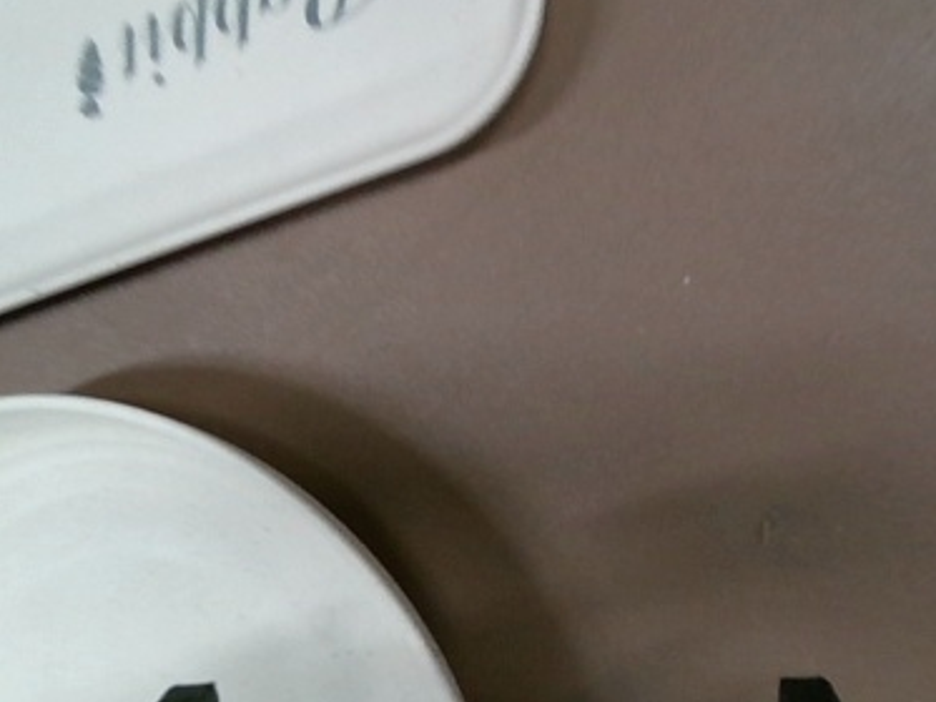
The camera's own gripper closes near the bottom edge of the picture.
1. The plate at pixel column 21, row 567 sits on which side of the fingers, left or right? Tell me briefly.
Left!
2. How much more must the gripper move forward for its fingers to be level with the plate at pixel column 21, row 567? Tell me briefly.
7.6 cm.
